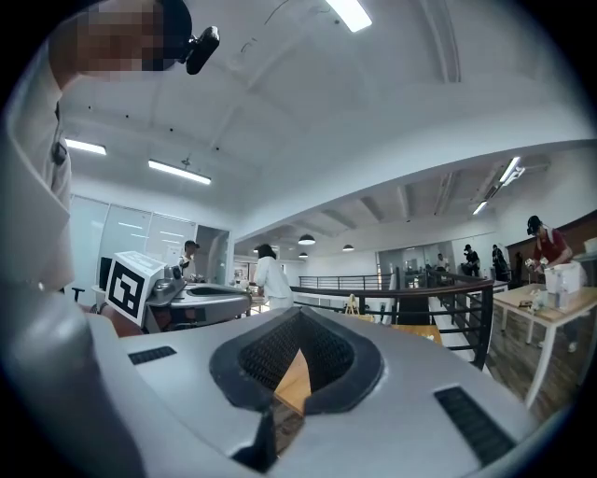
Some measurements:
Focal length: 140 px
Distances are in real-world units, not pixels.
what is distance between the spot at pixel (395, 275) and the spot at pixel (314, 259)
The direct distance between the spot at pixel (395, 275) and the spot at pixel (314, 259) works out to 3.82 m.
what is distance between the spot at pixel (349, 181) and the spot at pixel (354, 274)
The direct distance between the spot at pixel (349, 181) and the spot at pixel (354, 274) works out to 5.43 m.
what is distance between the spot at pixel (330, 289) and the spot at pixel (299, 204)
The direct distance between the spot at pixel (330, 289) and the spot at pixel (299, 204) works out to 1.37 m.
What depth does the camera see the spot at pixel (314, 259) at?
The camera sees the spot at pixel (314, 259) at a depth of 7.13 m.
